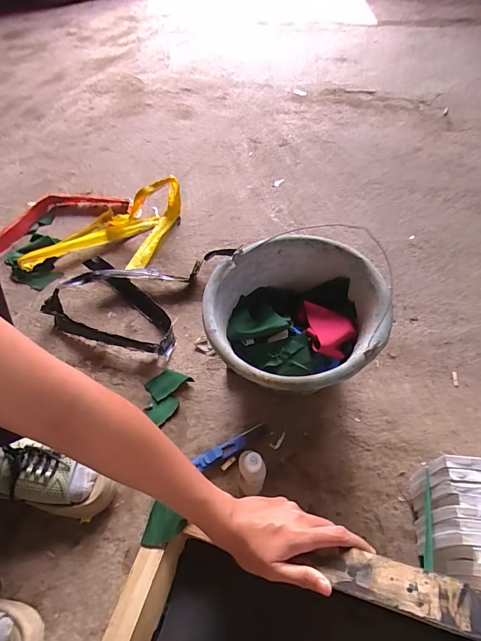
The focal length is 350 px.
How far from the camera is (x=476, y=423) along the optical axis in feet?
1.69

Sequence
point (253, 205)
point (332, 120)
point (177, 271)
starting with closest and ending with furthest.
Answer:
point (177, 271) → point (253, 205) → point (332, 120)

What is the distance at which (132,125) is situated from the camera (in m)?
1.14

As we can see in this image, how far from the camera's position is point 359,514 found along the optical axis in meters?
0.46

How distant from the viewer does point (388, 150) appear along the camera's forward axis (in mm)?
966

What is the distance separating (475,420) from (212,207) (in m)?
0.69

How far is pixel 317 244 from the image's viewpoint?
0.54 metres

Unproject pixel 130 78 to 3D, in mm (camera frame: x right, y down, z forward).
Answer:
(-422, -931, 1345)

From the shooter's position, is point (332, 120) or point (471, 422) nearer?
point (471, 422)

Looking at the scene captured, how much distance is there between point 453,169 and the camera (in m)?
0.89

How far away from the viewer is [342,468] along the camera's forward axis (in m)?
0.49

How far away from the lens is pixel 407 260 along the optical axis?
0.72m

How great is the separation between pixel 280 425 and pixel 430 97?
1.22m

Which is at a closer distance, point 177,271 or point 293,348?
point 293,348

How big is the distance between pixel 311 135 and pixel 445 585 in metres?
1.06

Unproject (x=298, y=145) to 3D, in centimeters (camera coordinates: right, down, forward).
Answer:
(16.9, -50.6, 101.0)

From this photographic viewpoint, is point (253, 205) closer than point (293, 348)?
No

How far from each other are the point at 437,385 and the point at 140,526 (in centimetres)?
48.2

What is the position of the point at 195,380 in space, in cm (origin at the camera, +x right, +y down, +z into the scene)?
(-7.4, 10.0, 58.2)

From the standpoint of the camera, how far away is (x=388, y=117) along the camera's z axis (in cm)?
109.4

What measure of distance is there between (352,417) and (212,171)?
0.73 meters

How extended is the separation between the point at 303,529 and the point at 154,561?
0.611 feet

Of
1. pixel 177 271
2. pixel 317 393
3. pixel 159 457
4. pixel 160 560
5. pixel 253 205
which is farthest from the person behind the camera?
pixel 253 205
